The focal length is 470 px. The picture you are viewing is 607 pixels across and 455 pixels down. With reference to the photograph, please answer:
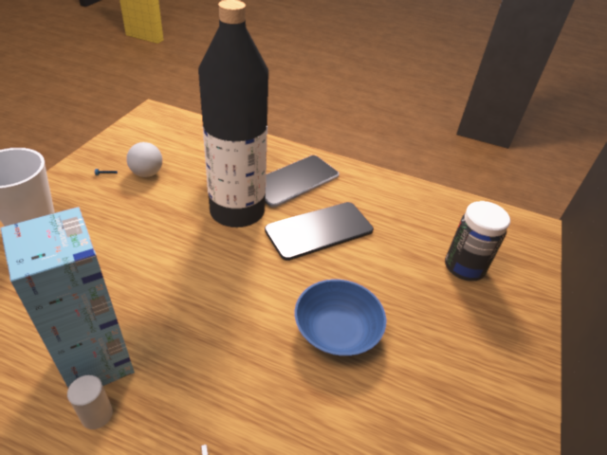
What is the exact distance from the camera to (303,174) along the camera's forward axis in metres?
0.820

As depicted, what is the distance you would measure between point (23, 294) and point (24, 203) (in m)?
0.273

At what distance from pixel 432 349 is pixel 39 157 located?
0.573 metres

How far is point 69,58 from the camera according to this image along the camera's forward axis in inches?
95.48

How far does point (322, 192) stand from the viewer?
0.802m

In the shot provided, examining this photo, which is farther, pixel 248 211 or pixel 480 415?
pixel 248 211

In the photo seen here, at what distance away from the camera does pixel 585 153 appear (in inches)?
84.15

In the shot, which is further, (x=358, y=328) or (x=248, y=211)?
(x=248, y=211)

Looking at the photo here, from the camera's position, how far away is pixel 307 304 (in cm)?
60.7

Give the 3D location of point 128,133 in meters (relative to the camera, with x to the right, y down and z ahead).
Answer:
(-0.327, -0.176, 0.886)

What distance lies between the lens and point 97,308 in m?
0.446

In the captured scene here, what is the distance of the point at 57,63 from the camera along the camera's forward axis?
2.378 m

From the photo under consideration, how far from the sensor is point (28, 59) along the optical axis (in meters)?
2.384

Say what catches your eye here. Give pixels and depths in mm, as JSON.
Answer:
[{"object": "cylinder", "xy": [90, 402], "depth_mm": 456}, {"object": "ball", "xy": [144, 159], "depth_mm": 757}, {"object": "cup", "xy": [26, 192], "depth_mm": 608}, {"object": "phone", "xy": [318, 230], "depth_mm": 721}]

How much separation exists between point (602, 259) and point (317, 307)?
352 millimetres

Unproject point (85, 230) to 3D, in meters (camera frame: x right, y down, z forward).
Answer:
(-0.194, 0.003, 0.424)

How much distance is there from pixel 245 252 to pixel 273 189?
0.144m
